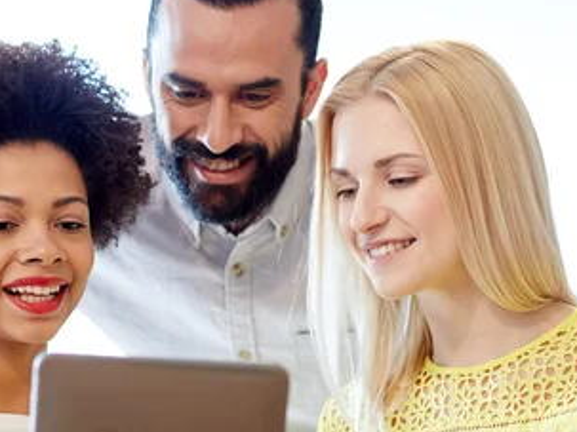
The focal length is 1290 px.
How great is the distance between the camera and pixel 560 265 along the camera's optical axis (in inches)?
58.0

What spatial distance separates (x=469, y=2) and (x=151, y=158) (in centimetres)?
264

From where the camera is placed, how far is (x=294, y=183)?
2059mm

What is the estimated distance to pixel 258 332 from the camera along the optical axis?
6.62 feet

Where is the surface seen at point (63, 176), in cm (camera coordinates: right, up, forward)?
(-25, 4, 141)

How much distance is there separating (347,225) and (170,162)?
1.81 feet

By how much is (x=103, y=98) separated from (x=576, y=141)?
2992 mm

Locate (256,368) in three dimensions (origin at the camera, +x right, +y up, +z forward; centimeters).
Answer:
(-3, -13, 107)

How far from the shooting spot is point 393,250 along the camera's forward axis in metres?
1.41

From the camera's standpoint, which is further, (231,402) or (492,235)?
(492,235)

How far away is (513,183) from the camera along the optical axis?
56.2 inches

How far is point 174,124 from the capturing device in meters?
1.92

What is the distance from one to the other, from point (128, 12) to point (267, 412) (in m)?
3.48

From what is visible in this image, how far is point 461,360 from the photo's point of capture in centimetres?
148

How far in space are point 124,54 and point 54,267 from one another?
303 centimetres

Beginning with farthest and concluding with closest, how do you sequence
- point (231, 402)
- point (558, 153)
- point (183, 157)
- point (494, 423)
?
point (558, 153) > point (183, 157) > point (494, 423) > point (231, 402)

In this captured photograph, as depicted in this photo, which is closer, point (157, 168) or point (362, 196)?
point (362, 196)

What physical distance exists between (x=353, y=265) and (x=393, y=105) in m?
0.21

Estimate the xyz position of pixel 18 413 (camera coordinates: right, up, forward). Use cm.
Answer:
(-30, -22, 140)

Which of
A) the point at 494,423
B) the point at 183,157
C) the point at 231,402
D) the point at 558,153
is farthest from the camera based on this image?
the point at 558,153

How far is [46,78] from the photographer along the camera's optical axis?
147cm

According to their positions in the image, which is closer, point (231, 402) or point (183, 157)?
point (231, 402)

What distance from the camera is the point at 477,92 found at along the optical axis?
1440mm
